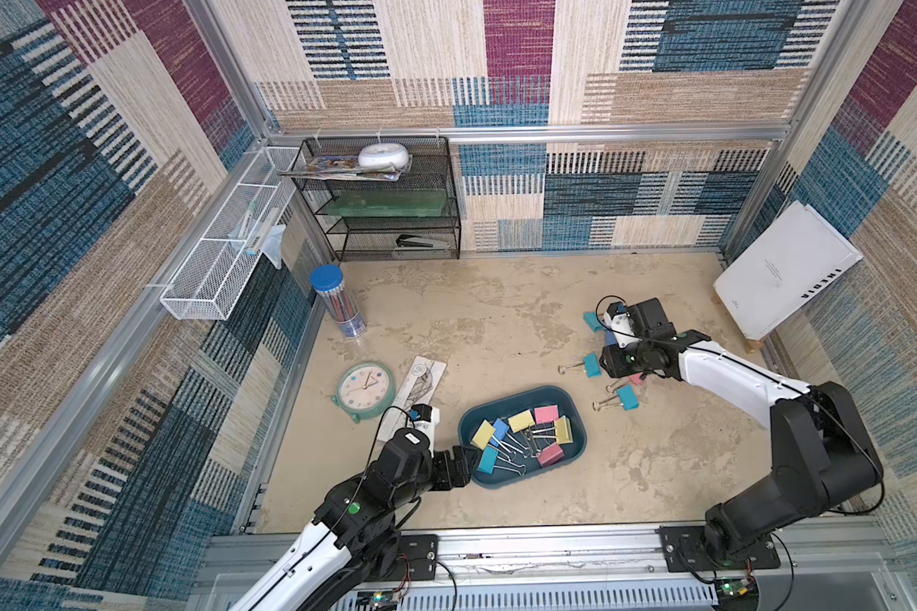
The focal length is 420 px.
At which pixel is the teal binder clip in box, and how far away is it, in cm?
(489, 455), 84.5 cm
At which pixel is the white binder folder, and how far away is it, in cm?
(780, 269), 90.8 cm
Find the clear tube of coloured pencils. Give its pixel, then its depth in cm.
(327, 280), 92.9 cm
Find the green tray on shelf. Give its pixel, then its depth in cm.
(388, 204), 98.5 cm
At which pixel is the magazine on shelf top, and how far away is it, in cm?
(388, 165), 80.7 cm
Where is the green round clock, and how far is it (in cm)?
(366, 390), 93.6 cm
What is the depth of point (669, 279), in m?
1.17
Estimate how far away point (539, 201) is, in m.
1.13
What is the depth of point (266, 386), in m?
0.95
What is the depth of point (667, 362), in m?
0.67
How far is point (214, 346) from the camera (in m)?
0.79
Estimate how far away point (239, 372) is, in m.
0.86
